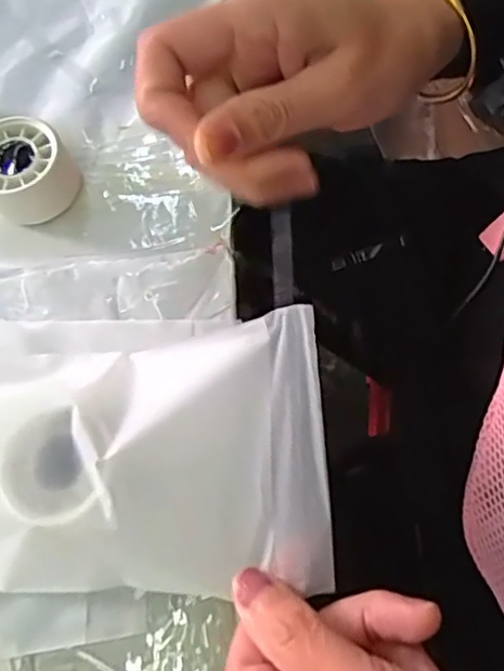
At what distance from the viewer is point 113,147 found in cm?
36.5

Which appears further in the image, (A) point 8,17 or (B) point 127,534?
(A) point 8,17

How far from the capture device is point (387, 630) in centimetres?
26.2

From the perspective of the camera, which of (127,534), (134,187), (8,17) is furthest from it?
(8,17)

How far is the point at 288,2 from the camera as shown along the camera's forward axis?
0.759 ft

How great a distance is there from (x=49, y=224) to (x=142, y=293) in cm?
6.6

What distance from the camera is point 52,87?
37.7 cm

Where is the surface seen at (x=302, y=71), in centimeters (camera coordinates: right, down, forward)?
(1.9, -10.2, 23.6)

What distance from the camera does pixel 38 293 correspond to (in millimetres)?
340

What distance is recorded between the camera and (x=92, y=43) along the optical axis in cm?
38.1

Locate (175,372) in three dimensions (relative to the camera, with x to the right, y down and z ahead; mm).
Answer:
(-31, 13, 289)

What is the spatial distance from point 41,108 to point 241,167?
0.186 m

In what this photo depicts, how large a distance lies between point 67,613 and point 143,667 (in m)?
0.037

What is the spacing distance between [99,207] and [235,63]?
144 mm

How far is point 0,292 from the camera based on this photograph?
0.344 meters

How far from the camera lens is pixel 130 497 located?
279mm

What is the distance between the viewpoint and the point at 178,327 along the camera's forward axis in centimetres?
33.0

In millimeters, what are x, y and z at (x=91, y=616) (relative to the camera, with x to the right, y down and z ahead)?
(-62, 109, 303)

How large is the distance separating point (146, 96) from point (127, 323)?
5.15 inches

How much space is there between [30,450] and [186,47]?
6.81 inches

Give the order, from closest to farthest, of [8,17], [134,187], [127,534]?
[127,534] < [134,187] < [8,17]

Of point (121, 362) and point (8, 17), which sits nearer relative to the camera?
point (121, 362)

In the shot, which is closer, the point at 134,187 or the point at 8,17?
the point at 134,187
